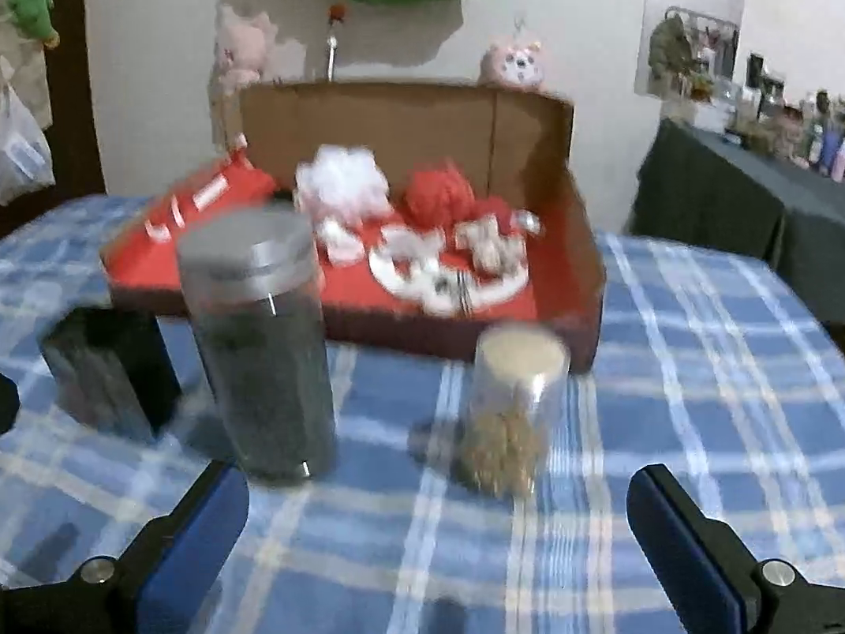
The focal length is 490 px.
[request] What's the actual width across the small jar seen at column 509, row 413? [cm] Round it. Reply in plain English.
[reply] The real-world width of the small jar seen at column 509, row 413 is close to 4 cm.
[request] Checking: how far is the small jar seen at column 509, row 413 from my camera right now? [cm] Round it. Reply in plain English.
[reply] From where the picture was taken, the small jar seen at column 509, row 413 is about 20 cm away.
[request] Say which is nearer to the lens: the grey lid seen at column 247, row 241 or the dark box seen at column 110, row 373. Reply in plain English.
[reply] Of the grey lid seen at column 247, row 241 and the dark box seen at column 110, row 373, the one in front from the camera's view is the grey lid.
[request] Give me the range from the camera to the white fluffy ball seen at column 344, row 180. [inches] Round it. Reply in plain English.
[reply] In this image, the depth of the white fluffy ball seen at column 344, row 180 is roughly 17 in.
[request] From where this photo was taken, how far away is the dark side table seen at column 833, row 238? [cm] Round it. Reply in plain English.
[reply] From the lens, the dark side table seen at column 833, row 238 is about 61 cm away.
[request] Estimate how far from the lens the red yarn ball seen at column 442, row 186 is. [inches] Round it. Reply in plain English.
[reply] The red yarn ball seen at column 442, row 186 has a depth from the camera of 17 in.
